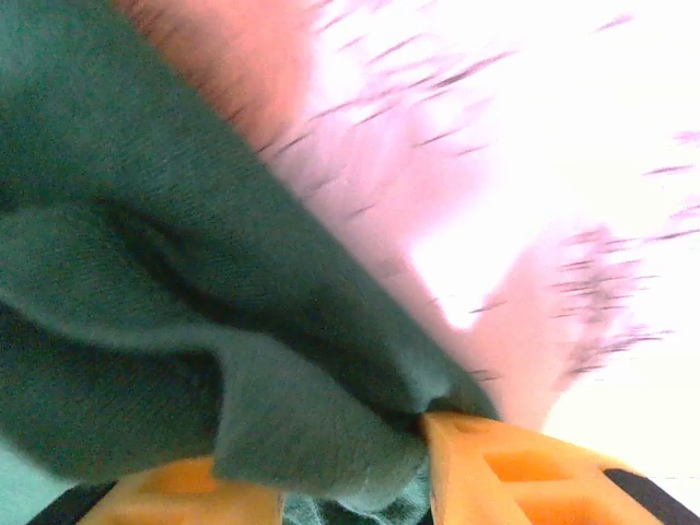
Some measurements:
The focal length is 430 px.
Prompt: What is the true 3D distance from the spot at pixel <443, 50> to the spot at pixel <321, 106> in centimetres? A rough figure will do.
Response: 2

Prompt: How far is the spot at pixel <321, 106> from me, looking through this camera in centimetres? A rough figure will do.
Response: 6

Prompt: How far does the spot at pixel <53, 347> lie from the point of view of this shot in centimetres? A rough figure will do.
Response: 6

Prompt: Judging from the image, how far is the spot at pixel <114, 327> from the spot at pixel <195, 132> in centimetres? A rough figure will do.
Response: 3

